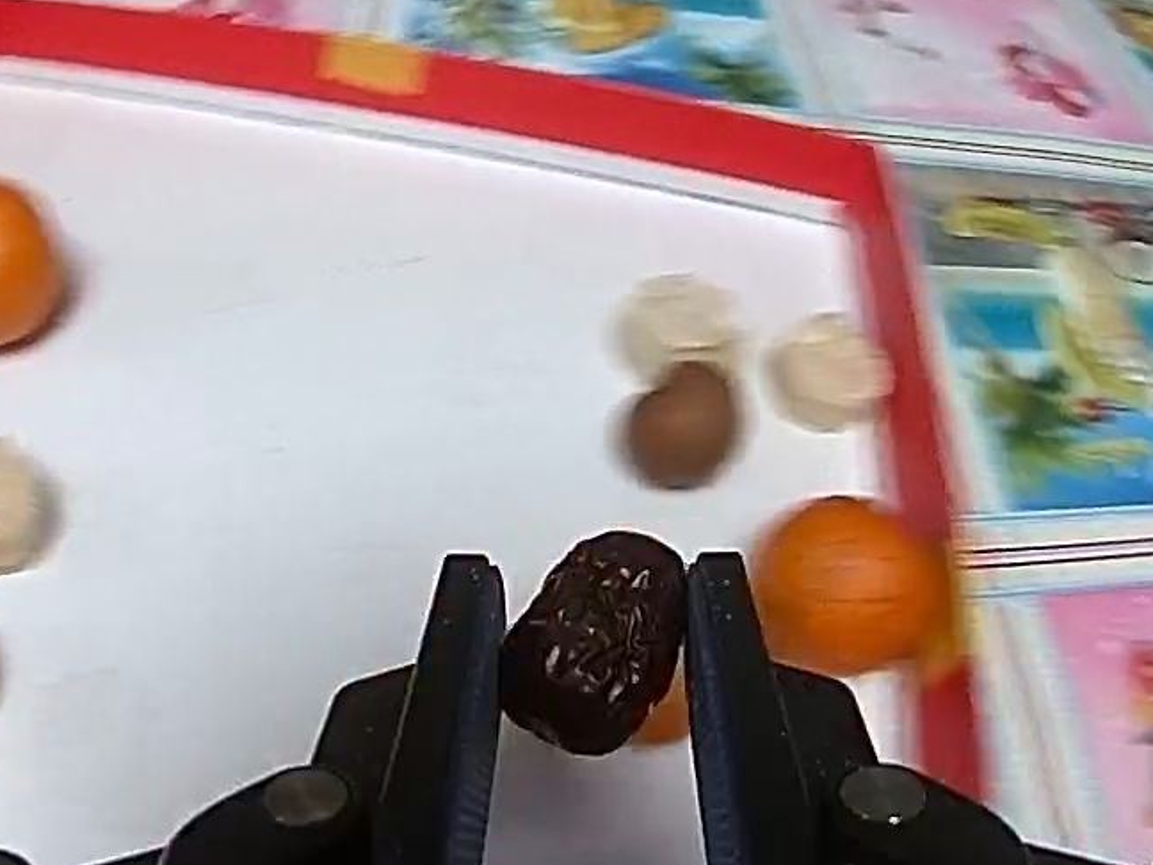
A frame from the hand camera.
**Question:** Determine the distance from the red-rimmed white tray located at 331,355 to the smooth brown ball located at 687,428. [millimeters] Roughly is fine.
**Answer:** 74 millimeters

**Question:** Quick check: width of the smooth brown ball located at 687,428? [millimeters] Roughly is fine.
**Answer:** 25 millimeters

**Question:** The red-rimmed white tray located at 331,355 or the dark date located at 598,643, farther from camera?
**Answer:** The red-rimmed white tray

